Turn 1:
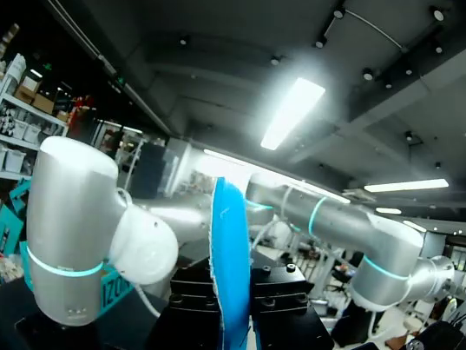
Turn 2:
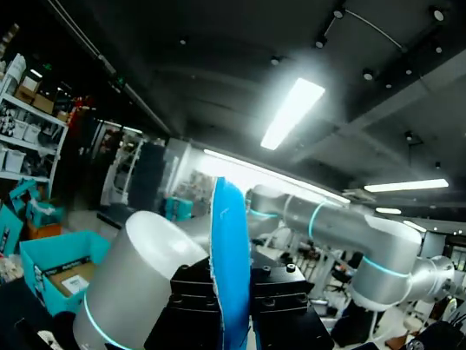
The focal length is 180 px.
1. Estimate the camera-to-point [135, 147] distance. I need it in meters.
4.29
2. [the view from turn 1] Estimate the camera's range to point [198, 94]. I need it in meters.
4.19
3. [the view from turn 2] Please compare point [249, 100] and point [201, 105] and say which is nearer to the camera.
point [249, 100]
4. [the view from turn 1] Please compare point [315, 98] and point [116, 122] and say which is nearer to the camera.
point [315, 98]
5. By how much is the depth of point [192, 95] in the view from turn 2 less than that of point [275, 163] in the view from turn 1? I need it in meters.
1.59
